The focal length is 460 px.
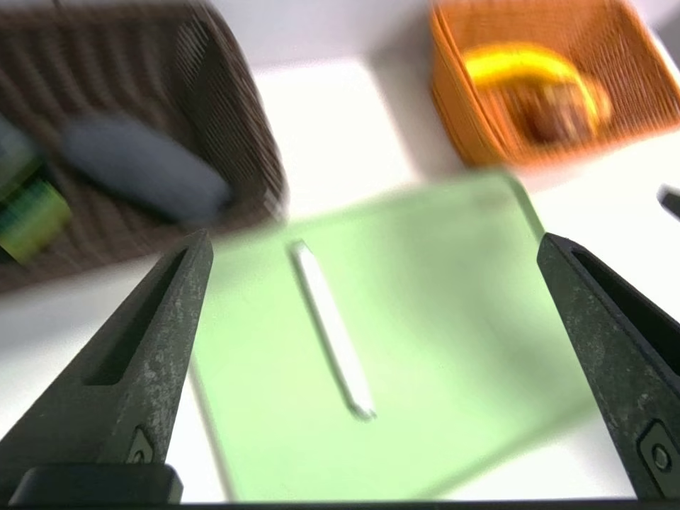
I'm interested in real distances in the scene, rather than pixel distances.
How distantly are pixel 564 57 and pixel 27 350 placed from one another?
67.4 cm

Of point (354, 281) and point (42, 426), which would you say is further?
point (354, 281)

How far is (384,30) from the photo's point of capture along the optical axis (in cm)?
47.3

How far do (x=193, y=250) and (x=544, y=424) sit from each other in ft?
1.386

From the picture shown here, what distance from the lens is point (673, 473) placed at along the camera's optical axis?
0.245 feet

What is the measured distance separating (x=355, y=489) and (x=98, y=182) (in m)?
0.318

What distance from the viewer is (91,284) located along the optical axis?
1.200 ft

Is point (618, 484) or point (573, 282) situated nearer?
point (573, 282)

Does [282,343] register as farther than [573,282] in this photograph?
Yes

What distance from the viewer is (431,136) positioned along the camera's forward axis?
514mm

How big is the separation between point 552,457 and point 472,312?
0.499ft

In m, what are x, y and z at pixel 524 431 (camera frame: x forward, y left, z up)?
(0.420, -0.171, -0.164)

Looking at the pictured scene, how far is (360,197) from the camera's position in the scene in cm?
46.1

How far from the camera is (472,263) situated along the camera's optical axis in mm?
468

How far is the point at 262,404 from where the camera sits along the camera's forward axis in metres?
0.367

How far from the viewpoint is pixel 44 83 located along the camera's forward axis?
353mm

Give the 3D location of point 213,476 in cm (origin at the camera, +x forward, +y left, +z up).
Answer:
(34.3, 9.6, -16.7)

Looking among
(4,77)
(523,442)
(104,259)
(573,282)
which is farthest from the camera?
(523,442)

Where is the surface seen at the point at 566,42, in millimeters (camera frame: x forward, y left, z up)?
(575, -287, 270)

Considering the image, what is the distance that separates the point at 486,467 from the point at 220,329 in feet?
0.858

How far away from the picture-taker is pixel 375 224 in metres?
0.453

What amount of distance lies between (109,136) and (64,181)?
66mm

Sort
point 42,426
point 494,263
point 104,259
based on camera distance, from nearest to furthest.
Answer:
point 42,426
point 104,259
point 494,263
